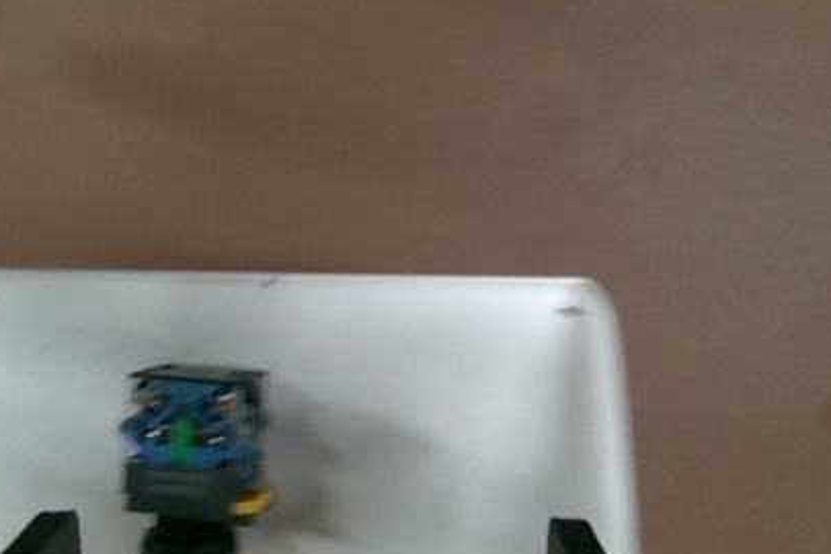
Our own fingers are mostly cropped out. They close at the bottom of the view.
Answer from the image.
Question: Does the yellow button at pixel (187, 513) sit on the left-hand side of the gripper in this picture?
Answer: yep

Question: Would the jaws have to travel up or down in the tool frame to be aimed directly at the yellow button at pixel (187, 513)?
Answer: It's down in the gripper's frame.

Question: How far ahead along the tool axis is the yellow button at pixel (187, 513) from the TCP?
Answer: That'd be 6.7 centimeters.

